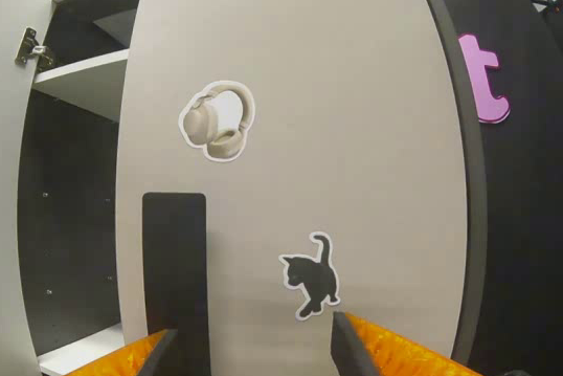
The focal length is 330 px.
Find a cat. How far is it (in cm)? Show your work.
Pixel: (308, 274)
Edge pixels: (283, 281), (335, 272)
Apparent size = √((335 − 283)² + (281 − 272)²) = 53 px
Actual size ≈ 3.6 cm
Depth = focal length × actual size ÷ apparent size = 330 × 3.6 ÷ 53 = 22.4 cm
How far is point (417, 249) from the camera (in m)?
0.21
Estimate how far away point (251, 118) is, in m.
0.24
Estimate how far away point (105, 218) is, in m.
0.61
